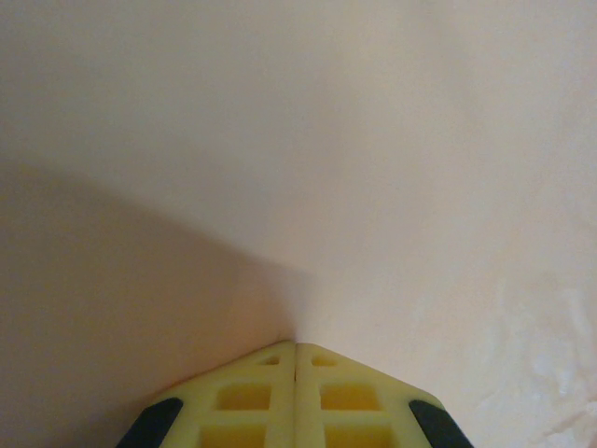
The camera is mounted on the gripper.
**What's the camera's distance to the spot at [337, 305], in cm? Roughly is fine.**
10cm

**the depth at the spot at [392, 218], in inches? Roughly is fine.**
4in

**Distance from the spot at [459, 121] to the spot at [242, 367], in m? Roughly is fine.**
0.09m

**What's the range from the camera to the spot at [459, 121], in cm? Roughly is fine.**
10cm

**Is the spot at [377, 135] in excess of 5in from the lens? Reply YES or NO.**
NO

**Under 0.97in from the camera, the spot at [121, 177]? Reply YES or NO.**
NO

